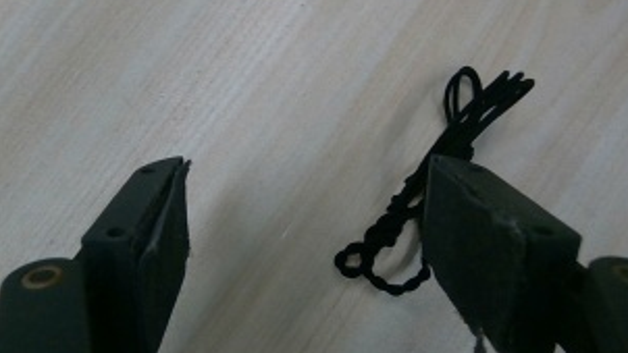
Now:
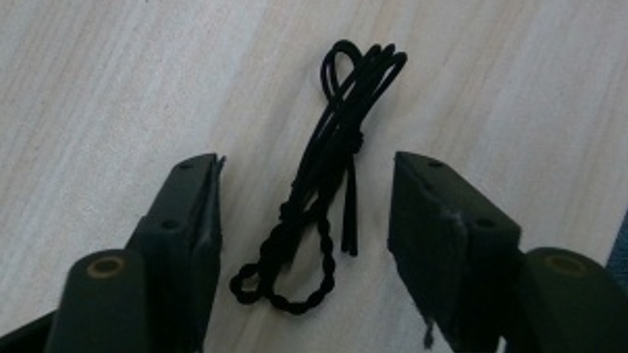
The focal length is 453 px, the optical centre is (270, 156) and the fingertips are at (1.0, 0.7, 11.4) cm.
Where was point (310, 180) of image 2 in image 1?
[420, 181]
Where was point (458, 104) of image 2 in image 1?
[560, 141]
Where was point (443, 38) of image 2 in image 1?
[554, 82]
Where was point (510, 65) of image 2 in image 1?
[612, 116]
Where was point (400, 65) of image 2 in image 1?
[523, 92]
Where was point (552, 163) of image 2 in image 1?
out of view
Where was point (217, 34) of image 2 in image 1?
[357, 43]
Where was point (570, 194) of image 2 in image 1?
out of view
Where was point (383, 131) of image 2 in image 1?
[489, 153]
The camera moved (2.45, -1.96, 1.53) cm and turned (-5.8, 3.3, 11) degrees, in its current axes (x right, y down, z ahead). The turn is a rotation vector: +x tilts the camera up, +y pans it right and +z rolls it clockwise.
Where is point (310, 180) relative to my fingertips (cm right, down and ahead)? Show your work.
Same point in image 1: (420, 181)
Lens distortion: small
Without the rotation = (420, 181) rotated by (5.8, -3.3, -11) degrees = (390, 109)
Shift in x = 390 - 310 = 80 px
Pixels from centre = 390 - 270 = 120 px
Depth = (focal length × move right - pixels from centre × move ahead) / shift = (453 × 2.45 - 120 × 1.53) / 80 = (1109.85 - 183.6) / 80 = 926.25 / 80 = 11.6 cm
Right of the camera = (x - centre x) × depth / focal length = (310 - 270) × 11.6 / 453 = 1.0 cm
Down from the camera = (y - centre y) × depth / focal length = (180 - 156) × 11.6 / 453 = 0.6 cm
From the fingertips = (right, down, depth) - fingertips = (1.0, 0.6, 11.6) - (1.0, 0.7, 11.4) = (0.0, -0.1, 0.2) cm
Between the fingers? yes
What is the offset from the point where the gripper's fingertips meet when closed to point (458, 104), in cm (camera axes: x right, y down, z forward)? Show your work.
Same point in image 1: (560, 141)
Lens distortion: small
Without the rotation = (560, 141) rotated by (5.8, -3.3, -11) degrees = (516, 45)
Shift in y = 45 - 104 = -59 px
Pixels from centre = 45 - 156 = -111 px
Depth = (focal length × move down - pixels from centre × move ahead) / shift = (453 × (-1.96) - (-111) × 1.53) / (-59) = (-887.88 - (-169.83)) / (-59) = -718.05 / (-59) = 12.2 cm
Right of the camera = (x - centre x) × depth / focal length = (458 - 270) × 12.2 / 453 = 5.1 cm
Down from the camera = (y - centre y) × depth / focal length = (104 - 156) × 12.2 / 453 = -1.4 cm
From the fingertips = (right, down, depth) - fingertips = (5.1, -1.4, 12.2) - (1.0, 0.7, 11.4) = (4.1, -2.1, 0.8) cm
Between the fingers? maybe
